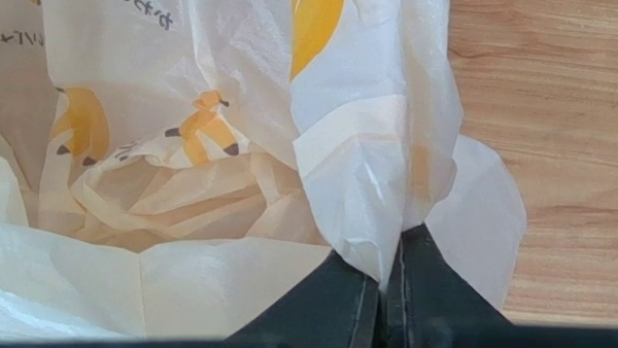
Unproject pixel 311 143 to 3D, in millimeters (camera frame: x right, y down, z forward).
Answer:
(1, -5, 117)

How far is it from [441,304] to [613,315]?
0.988 ft

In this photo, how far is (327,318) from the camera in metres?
0.088

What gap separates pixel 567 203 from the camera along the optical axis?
1.186 feet

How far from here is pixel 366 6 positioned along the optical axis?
0.401 feet

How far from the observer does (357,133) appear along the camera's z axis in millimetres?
113

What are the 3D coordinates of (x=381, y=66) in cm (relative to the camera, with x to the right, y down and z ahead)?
(1.3, -1.9, 11.6)

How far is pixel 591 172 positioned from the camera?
36.1 centimetres

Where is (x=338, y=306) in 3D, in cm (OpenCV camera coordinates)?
(0.4, 1.8, 9.3)

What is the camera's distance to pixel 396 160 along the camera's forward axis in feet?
0.361

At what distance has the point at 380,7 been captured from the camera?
0.121 m

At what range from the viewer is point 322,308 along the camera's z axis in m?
0.092

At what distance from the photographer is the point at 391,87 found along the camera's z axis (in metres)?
0.114
